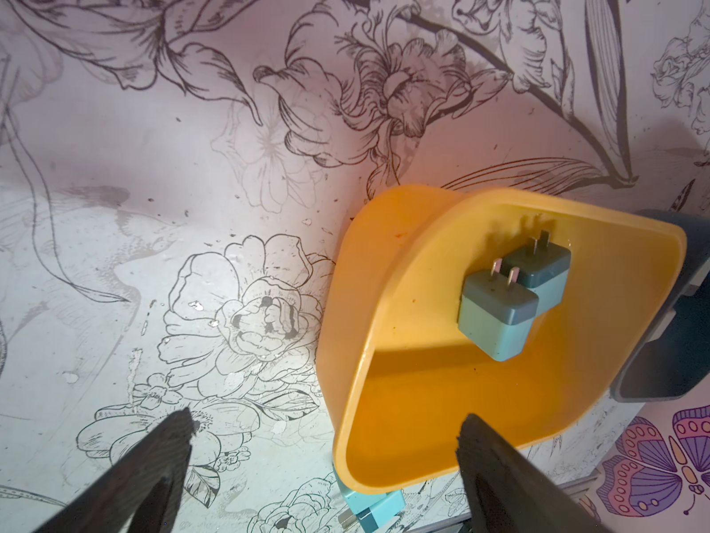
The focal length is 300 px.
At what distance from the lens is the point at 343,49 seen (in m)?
0.134

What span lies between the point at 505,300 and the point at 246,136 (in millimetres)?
180

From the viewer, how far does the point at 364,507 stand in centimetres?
25.7

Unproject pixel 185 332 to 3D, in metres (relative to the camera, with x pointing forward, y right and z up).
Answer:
(0.152, -0.091, -0.033)

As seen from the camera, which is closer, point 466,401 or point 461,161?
point 461,161

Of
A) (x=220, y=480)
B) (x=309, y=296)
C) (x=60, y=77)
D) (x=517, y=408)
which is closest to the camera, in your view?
(x=60, y=77)

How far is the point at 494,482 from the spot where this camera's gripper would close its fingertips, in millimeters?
47

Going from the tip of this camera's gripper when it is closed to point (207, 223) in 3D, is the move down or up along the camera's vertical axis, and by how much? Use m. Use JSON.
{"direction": "up", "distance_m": 0.068}

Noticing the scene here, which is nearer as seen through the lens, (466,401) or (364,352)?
(364,352)

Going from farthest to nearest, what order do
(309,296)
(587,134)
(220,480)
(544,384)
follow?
(544,384), (587,134), (220,480), (309,296)

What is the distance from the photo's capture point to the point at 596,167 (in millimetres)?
252

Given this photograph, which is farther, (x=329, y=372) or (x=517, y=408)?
(x=517, y=408)

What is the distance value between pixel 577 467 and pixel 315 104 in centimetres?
74.3

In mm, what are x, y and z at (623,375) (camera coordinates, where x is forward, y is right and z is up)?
(278, 225, -86)

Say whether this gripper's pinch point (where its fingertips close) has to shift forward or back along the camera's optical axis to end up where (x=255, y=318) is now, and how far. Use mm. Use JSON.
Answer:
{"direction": "forward", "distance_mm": 72}

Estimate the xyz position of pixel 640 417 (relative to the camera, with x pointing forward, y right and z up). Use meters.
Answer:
(0.642, 0.551, -0.274)

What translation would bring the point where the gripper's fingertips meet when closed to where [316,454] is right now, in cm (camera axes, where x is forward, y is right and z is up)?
(14.7, -2.3, -9.3)

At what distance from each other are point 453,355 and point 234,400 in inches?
6.96

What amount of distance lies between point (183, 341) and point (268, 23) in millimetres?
147

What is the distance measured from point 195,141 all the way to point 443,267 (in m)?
0.167

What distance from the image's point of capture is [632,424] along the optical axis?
2.127 ft

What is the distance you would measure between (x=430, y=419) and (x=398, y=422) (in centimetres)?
2.7

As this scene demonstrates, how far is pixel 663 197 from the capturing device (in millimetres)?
316

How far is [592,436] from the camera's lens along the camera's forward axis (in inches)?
21.63

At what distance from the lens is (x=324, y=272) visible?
0.176m

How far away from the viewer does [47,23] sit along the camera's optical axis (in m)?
0.089

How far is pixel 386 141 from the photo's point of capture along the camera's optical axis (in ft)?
0.530
